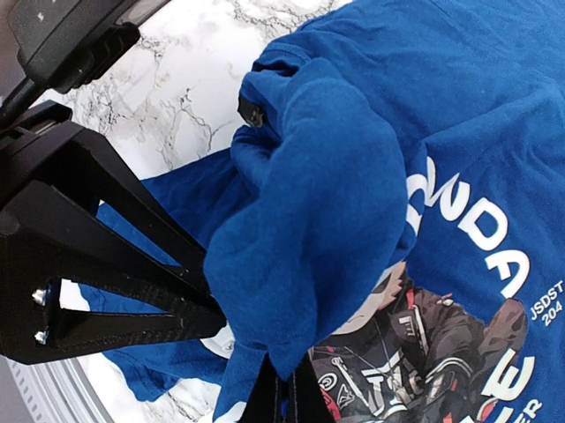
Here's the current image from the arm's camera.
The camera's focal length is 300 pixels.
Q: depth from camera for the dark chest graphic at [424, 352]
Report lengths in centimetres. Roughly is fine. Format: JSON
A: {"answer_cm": 14}
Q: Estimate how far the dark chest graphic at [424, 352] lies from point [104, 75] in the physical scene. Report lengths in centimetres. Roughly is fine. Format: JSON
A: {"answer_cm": 36}
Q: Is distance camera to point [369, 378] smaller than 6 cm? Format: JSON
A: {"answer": false}
